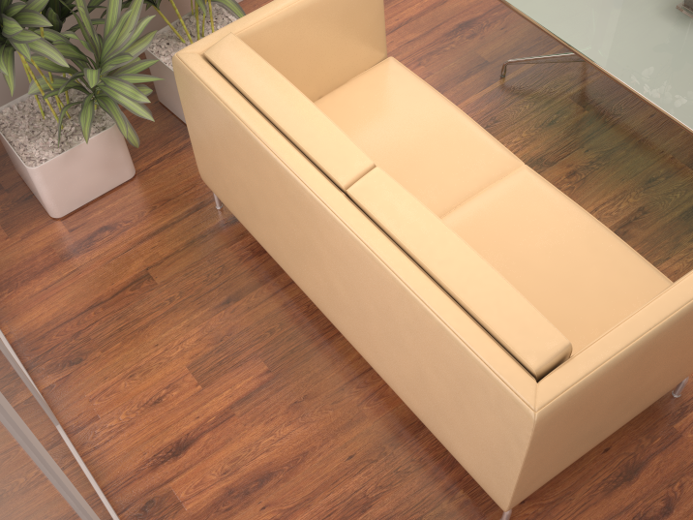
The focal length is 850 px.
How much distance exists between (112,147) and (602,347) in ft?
7.33

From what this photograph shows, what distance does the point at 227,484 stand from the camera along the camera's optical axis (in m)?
2.85

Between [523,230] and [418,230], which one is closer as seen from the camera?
[418,230]

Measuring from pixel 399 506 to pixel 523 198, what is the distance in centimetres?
113

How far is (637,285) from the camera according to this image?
2791 millimetres

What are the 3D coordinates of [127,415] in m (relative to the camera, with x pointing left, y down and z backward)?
(0.80, 0.56, -3.03)

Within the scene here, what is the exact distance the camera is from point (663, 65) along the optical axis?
10.5 feet

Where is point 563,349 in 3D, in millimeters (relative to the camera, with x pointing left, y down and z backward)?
(-545, 226, -2182)

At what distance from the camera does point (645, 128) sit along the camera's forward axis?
12.5 feet

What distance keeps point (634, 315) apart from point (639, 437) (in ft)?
2.70

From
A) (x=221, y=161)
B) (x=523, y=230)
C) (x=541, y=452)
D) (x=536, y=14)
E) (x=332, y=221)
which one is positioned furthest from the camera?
(x=536, y=14)

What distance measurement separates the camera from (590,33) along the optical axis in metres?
3.32

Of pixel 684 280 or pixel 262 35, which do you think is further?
pixel 262 35

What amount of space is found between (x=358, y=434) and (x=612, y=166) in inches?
63.1

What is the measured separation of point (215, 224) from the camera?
358cm

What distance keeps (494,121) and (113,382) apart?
1.98 meters

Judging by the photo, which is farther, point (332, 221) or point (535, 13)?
point (535, 13)

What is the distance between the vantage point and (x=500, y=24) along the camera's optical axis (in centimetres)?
426

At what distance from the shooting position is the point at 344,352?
317cm

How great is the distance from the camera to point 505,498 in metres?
2.51

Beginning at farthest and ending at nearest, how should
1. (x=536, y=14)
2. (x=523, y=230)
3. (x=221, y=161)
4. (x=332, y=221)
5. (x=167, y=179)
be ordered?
(x=167, y=179) → (x=536, y=14) → (x=221, y=161) → (x=523, y=230) → (x=332, y=221)

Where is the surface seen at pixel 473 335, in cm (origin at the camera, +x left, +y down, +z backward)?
(-33, 20, -225)

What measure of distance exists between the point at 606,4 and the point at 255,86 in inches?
56.4
